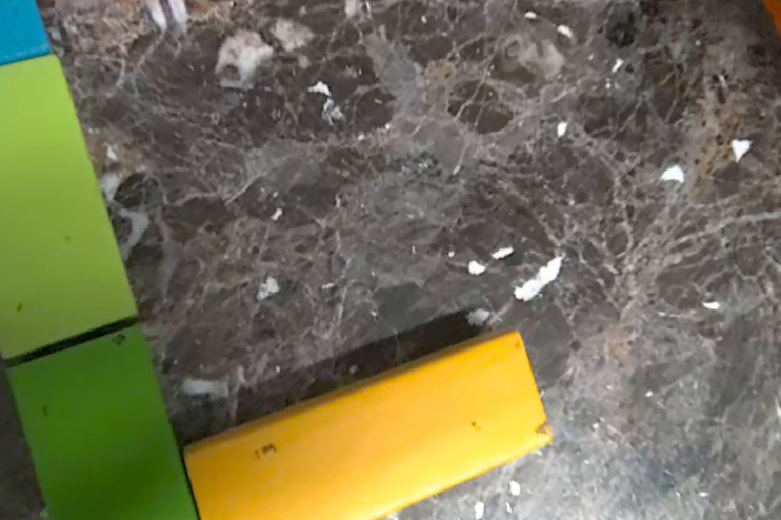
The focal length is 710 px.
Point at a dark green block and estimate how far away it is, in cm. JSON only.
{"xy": [87, 394], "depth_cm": 15.8}
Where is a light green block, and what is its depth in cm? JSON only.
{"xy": [3, 118], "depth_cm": 16.0}
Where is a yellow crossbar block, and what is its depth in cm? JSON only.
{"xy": [319, 468], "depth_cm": 16.9}
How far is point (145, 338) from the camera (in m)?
0.177
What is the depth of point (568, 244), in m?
0.212
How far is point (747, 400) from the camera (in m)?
0.222
